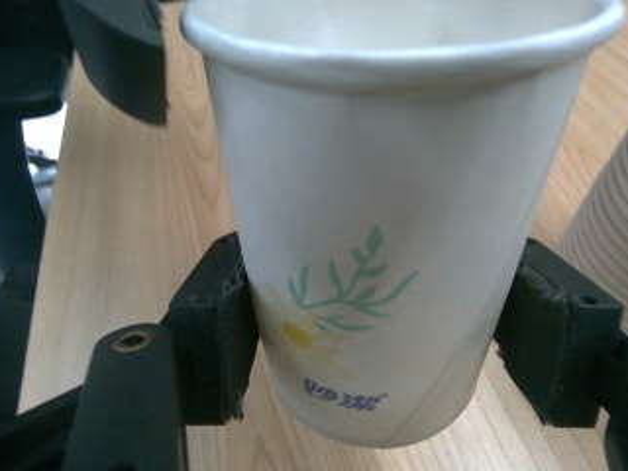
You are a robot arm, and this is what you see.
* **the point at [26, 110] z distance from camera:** 13.8 inches
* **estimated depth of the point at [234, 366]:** 3.1 inches
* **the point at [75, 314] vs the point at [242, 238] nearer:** The point at [242, 238]
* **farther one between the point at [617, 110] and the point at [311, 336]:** The point at [617, 110]
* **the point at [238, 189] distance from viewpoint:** 2.5 inches
